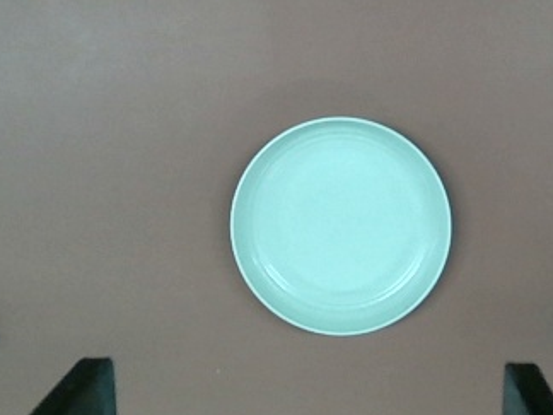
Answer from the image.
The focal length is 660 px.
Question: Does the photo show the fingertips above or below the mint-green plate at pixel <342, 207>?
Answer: below

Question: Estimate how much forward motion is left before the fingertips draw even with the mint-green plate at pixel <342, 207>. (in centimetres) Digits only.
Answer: 44.4

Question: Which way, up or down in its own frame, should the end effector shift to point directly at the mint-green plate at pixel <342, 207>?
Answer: down

